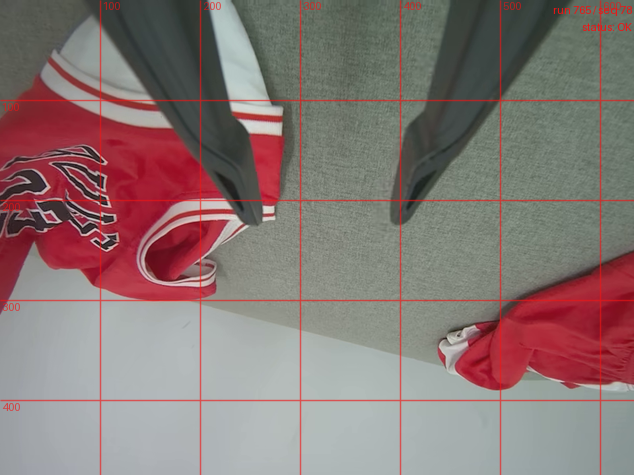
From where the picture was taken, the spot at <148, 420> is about 0.54 m away.
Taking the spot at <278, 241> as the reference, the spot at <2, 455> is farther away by 0.25 m.
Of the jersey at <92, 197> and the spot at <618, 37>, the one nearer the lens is the spot at <618, 37>.
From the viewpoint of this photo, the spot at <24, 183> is 0.25 m away.
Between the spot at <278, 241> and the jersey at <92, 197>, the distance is 0.14 m.
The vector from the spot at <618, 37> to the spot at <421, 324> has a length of 0.26 m.
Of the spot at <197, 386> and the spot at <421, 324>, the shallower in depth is the spot at <421, 324>.
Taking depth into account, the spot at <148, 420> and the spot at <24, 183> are 0.46 m apart.
